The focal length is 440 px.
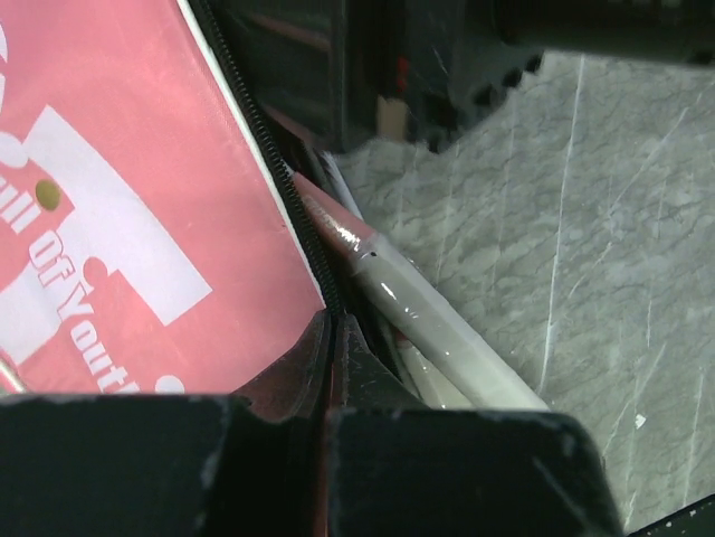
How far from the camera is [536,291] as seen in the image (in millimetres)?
265

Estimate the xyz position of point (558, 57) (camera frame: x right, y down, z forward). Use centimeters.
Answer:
(12.2, -12.9, 26.1)

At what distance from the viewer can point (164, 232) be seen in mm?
179

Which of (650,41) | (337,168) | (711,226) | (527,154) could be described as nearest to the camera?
(650,41)

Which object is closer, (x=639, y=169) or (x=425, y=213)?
(x=425, y=213)

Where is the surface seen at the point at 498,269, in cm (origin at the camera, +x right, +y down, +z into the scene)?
(8.5, -0.1, 25.9)

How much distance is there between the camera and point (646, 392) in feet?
0.94

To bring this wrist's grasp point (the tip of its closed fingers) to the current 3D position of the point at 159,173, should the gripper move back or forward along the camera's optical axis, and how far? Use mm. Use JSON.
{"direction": "forward", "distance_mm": 27}

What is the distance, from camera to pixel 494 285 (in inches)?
10.17

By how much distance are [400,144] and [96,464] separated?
231mm

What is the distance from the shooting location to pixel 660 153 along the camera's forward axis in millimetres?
282

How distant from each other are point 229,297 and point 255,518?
5.52 inches

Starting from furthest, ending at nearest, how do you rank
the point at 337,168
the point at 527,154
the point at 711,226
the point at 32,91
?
the point at 711,226
the point at 527,154
the point at 337,168
the point at 32,91

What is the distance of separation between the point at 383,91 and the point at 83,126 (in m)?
0.14

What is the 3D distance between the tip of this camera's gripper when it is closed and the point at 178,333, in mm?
78

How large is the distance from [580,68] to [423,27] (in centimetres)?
23.7

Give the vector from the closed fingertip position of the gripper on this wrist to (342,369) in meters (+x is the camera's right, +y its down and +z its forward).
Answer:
(0.003, 0.004, -0.054)

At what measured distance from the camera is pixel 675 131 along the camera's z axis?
0.28m

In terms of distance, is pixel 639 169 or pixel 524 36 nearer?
pixel 524 36

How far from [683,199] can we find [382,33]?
0.29 m

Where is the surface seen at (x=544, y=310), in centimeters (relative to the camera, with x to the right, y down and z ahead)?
(11.6, 2.4, 26.7)

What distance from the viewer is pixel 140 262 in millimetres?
181

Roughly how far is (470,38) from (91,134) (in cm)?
15.9

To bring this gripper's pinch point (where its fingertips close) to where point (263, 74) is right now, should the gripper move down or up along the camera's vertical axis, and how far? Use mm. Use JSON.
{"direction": "up", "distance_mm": 75}

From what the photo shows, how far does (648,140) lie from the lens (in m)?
0.28

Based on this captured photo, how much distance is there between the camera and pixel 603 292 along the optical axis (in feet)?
0.91
